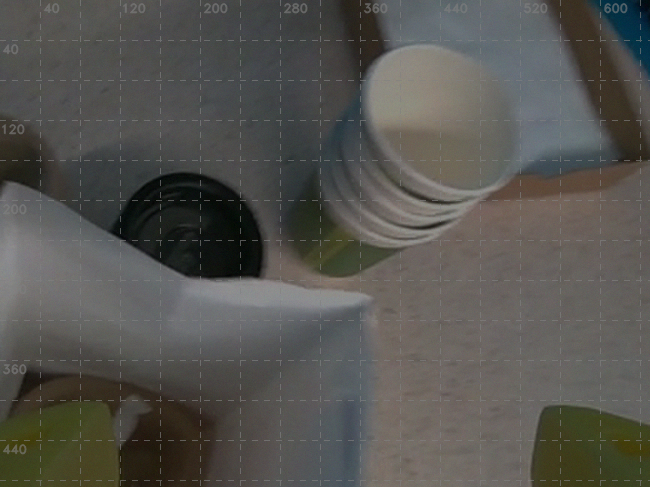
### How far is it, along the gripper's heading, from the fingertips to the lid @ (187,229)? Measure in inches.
Roughly 12.2 inches.

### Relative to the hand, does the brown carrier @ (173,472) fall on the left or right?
Left.

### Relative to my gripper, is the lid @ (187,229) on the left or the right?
Left.

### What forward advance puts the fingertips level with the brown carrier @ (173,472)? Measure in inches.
Roughly 8.2 inches.

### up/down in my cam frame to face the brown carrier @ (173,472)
Down.

